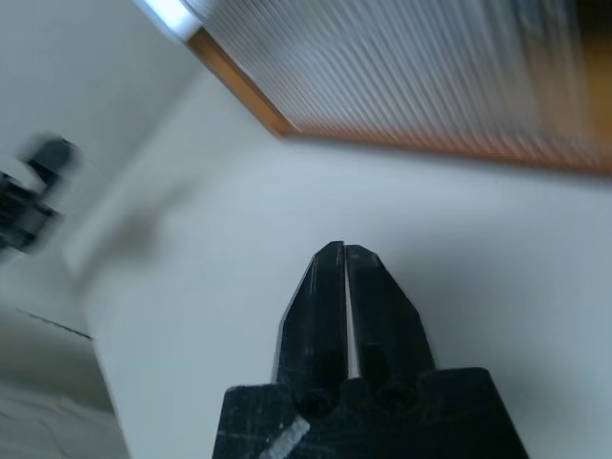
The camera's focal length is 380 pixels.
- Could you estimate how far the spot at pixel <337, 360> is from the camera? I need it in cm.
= 7.0
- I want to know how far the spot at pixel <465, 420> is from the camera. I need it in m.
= 0.056
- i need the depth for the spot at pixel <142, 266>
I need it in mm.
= 339
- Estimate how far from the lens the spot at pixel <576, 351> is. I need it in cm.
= 12.9
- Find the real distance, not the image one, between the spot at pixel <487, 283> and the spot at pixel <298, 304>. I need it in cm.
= 11.3
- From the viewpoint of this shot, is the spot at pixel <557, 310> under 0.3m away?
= yep
